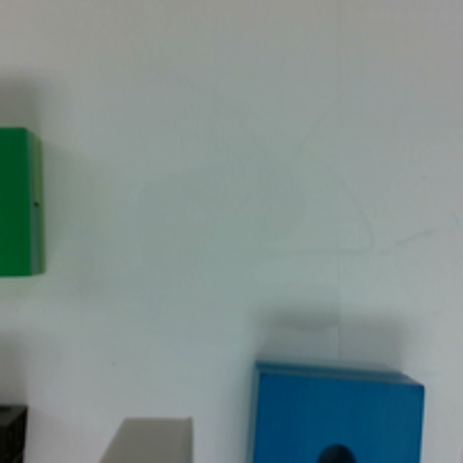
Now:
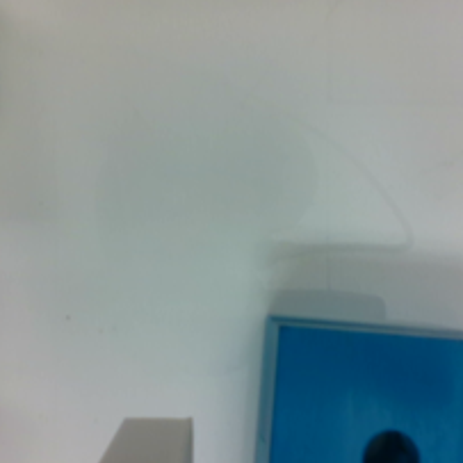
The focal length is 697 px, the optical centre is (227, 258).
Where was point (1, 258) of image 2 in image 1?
[67, 322]
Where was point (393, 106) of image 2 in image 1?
[344, 210]
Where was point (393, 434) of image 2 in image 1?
[339, 447]
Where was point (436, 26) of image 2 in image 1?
[375, 153]
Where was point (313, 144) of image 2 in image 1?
[287, 239]
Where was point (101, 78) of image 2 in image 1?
[136, 195]
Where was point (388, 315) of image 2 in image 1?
[342, 360]
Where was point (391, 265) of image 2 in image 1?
[343, 324]
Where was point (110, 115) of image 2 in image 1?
[143, 220]
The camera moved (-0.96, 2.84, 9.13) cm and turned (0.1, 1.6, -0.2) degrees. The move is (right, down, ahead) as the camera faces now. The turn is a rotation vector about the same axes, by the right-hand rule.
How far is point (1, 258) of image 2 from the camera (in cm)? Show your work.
Match in image 1: (67, 322)
Lens distortion: small
Without the rotation = (67, 322) rotated by (-0.1, -1.6, 0.2) degrees = (46, 323)
Shift in y = 323 − 258 = 65 px
Pixels from centre = 323 − 258 = 65 px
Depth = (focal length × move down − pixels from centre × move ahead) / shift = (697 × 2.84 − 65 × 9.13) / 65 = (1979.48 − 593.45) / 65 = 1386.03 / 65 = 21.3 cm
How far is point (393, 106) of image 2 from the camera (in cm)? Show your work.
Match in image 1: (344, 210)
Lens distortion: small
Without the rotation = (344, 210) rotated by (-0.1, -1.6, 0.2) degrees = (324, 212)
Shift in y = 212 − 106 = 106 px
Pixels from centre = 212 − 258 = -46 px
Depth = (focal length × move down − pixels from centre × move ahead) / shift = (697 × 2.84 − (-46) × 9.13) / 106 = (1979.48 − (-419.98)) / 106 = 2399.46 / 106 = 22.6 cm
